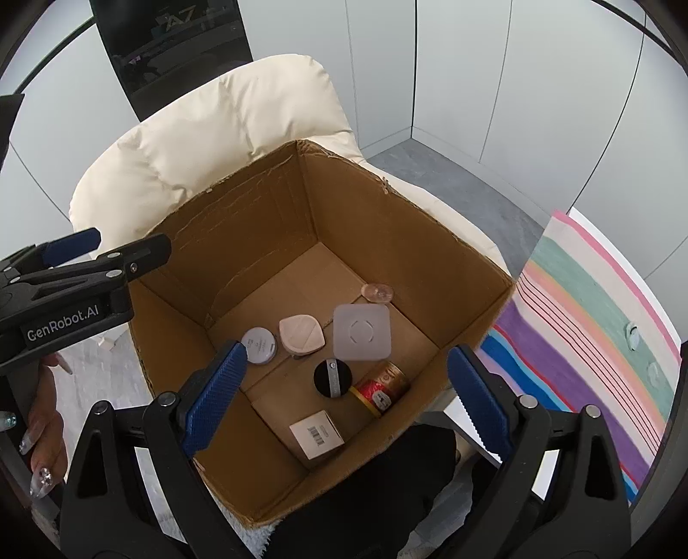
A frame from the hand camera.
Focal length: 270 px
Work out how far pixel (316,211) is from the camera's viewpoint. Answer: About 393 mm
Check whether pixel (211,290) lies at a greater depth than pixel (553,157). Answer: No
Using depth, how far is pixel (553,157) from pixel (439,225)? Answer: About 938 mm
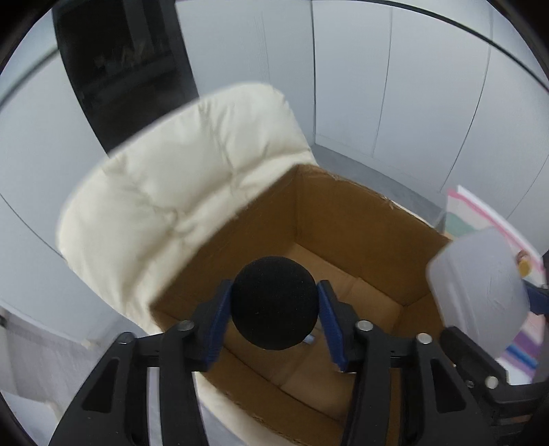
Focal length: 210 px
Work out how far pixel (156,235) is from the camera's viewpoint. Answer: About 302 mm
Check whether pixel (315,249) lies at a greater depth than pixel (415,324). Answer: Yes
Using depth, how far is pixel (315,249) from pixel (156,235)? Answer: About 299 mm
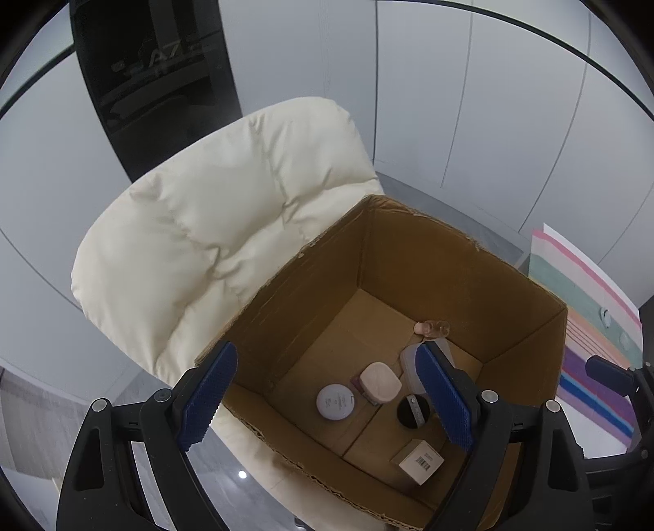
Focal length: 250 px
Work out how far pixel (222,89) is from the camera's viewpoint. Answer: About 505 mm
Check whether pixel (427,130) lies at a greater depth than pixel (213,89). Answer: Yes
Using depth, how far is pixel (261,196) from pixel (498,123)? Answer: About 996 mm
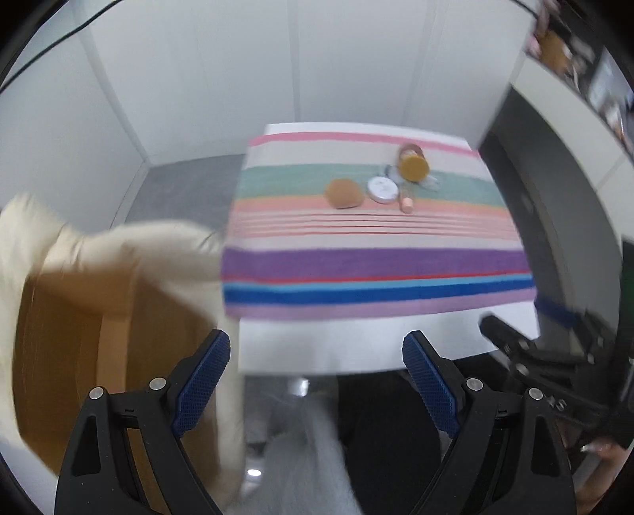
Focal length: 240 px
Work out how far pixel (363,78) is from the camera's viewpoint. Answer: About 707 mm
Check whether pixel (235,459) lies at a greater depth than pixel (431,186). Answer: No
Using depth, how far is pixel (288,371) from pixel (235,459)? Answer: About 198 mm
